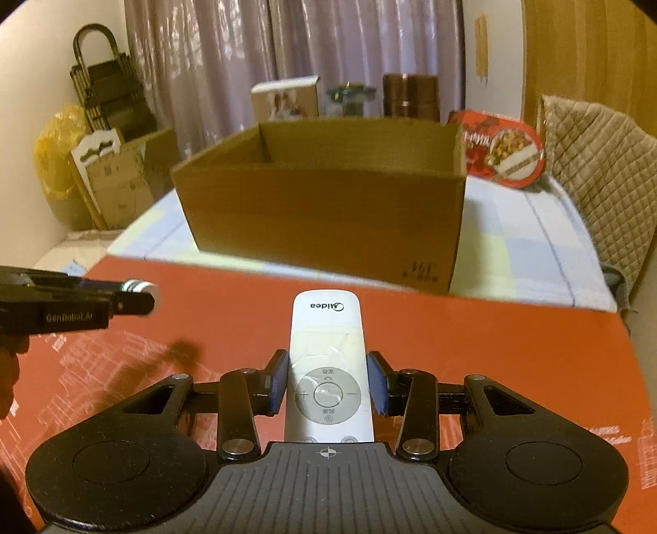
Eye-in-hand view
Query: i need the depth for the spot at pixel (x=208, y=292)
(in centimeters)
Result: 34.7 cm
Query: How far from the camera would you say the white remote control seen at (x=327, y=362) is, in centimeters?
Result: 13.4 cm
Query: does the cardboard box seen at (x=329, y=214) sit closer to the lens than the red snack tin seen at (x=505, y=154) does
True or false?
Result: true
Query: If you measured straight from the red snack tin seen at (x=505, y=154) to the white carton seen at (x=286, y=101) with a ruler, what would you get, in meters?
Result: 0.423 m
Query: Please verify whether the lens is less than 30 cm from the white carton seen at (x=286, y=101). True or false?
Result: false
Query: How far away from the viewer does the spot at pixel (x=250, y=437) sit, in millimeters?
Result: 61 mm
